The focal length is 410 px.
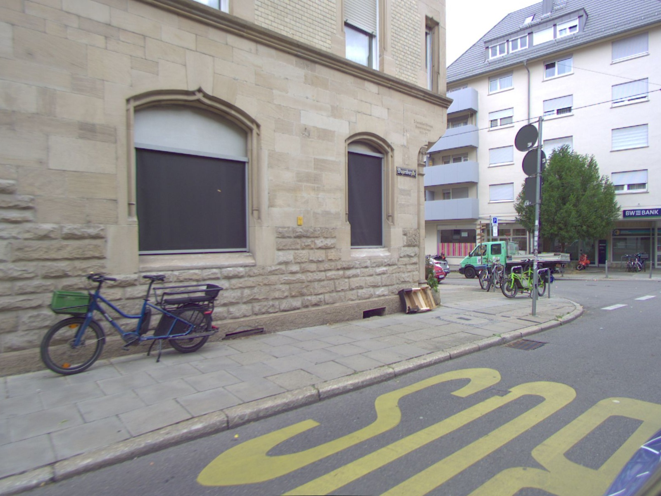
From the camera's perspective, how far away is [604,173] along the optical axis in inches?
1114

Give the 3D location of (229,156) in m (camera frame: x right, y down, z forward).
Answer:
(-1.62, -1.40, 6.50)

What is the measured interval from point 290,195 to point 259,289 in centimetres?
165

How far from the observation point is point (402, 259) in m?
9.10

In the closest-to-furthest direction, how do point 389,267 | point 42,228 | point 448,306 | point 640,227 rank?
point 42,228 → point 389,267 → point 448,306 → point 640,227

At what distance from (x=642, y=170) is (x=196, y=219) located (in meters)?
30.8

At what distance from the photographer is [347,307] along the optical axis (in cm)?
787

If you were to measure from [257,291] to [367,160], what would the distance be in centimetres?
373

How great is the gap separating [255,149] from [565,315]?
7183 millimetres

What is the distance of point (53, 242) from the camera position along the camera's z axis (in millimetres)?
4786

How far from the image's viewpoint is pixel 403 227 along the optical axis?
9.07 meters

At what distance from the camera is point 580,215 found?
2542 centimetres

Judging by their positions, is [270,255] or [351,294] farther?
[351,294]

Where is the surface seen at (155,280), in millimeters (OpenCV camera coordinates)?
(-2186, 386, 5084)

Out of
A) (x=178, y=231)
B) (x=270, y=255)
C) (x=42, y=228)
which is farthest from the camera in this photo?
(x=270, y=255)

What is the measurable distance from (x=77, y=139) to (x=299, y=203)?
3.43 m

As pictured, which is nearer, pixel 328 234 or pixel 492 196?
pixel 328 234

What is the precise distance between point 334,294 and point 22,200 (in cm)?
495

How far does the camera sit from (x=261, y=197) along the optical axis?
22.2 feet

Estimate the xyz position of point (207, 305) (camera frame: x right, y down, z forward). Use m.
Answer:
(-1.68, 0.75, 5.59)

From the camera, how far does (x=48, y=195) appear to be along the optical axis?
4.79 m

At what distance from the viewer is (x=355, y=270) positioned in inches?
318

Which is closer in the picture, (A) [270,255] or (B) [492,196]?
(A) [270,255]
